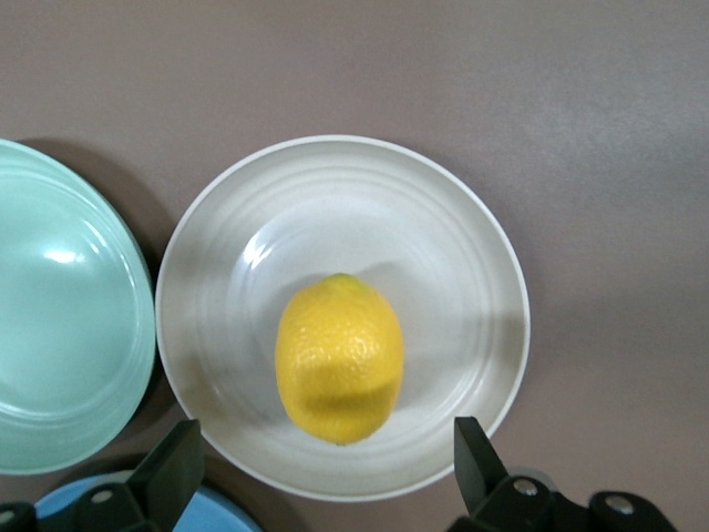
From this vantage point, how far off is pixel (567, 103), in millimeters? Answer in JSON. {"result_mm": 216}
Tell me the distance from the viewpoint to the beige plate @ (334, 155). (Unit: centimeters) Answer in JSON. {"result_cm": 21.7}
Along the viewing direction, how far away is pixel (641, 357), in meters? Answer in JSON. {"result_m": 0.229}
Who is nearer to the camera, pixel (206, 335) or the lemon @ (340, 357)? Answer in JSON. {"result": "lemon @ (340, 357)"}
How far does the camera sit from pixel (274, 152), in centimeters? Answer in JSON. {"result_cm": 21.2}
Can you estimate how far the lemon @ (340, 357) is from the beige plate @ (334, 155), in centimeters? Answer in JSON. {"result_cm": 10.1}
